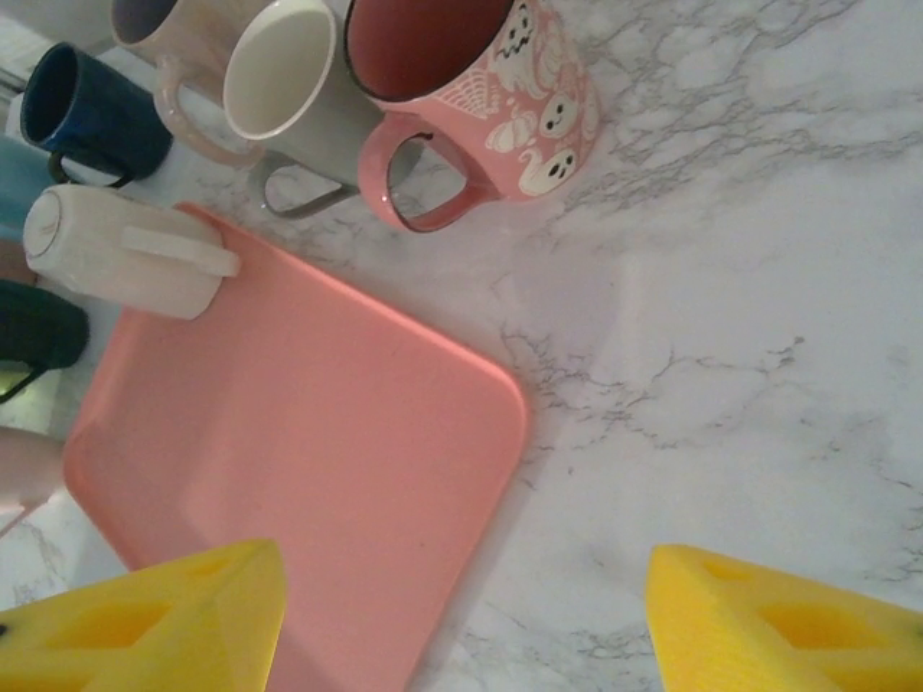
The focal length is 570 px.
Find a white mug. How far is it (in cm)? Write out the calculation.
Pixel: (117, 248)
Endpoints: (117, 301), (143, 204)
Apparent size = √((143 - 117)² + (301 - 204)²) = 100 px
Physical size ≈ 7.1 cm
Depth = focal length × physical size / apparent size = 570 × 7.1 / 100 = 40.5 cm
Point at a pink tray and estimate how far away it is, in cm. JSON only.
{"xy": [303, 417], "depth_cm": 37.9}
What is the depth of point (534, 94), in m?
0.244
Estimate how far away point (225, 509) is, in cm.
40.1
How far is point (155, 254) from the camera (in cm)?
38.9
